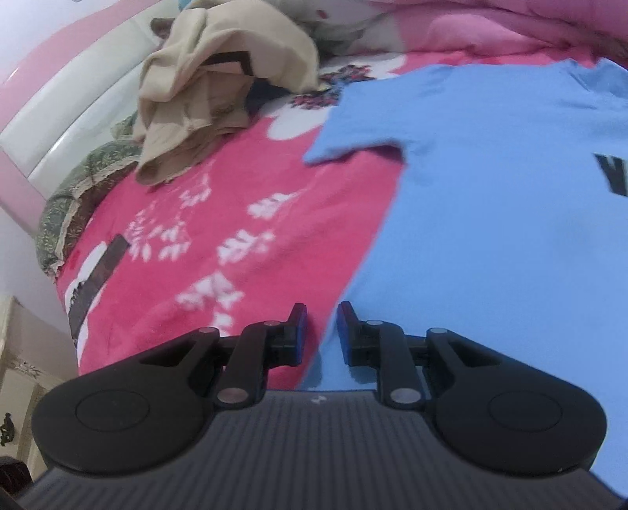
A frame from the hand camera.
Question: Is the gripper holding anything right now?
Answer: No, its jaws are open with nothing held between them.

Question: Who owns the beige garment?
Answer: The photo can't tell.

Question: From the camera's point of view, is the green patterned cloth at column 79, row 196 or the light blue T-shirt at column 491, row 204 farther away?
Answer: green patterned cloth

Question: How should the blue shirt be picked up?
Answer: Pinch the fabric gently and lift it slowly so it doesn't snag or drag other cloth along.

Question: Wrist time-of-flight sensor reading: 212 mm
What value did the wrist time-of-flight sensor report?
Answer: 212 mm

